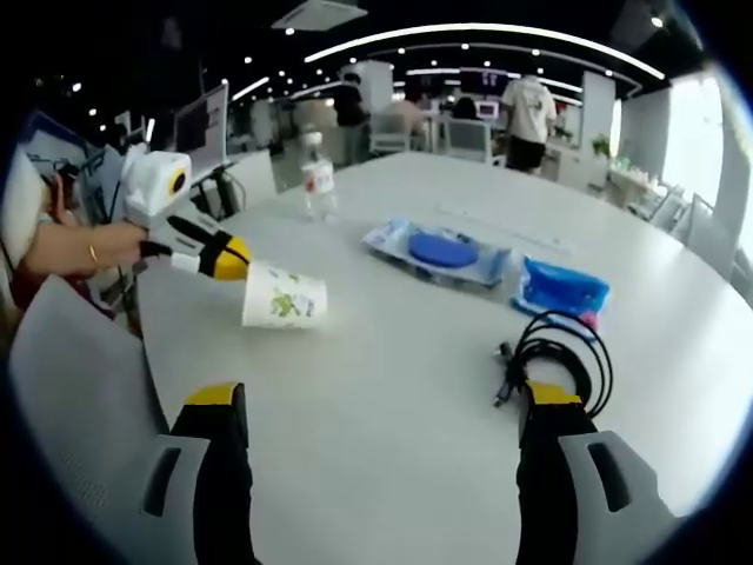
[request] Could a parallel gripper set to 30 mm close around the paper cup near (280, 299)?
1. Yes 2. No
[reply] 2
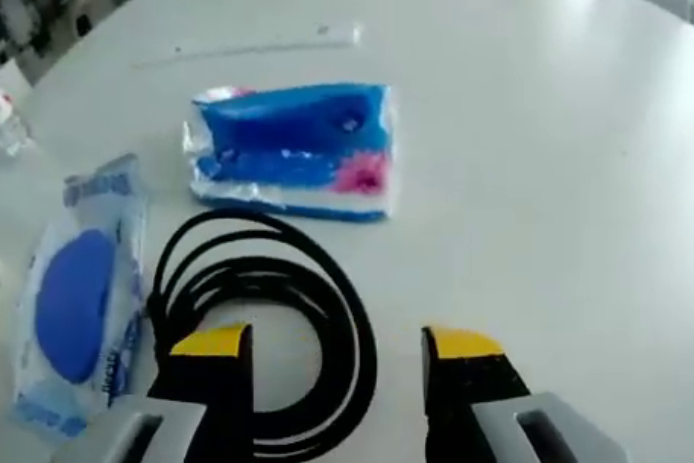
[request] Could a parallel gripper set to 33 mm close around the blue-and-pink tissue pack near (307, 149)?
1. No 2. Yes
[reply] 1
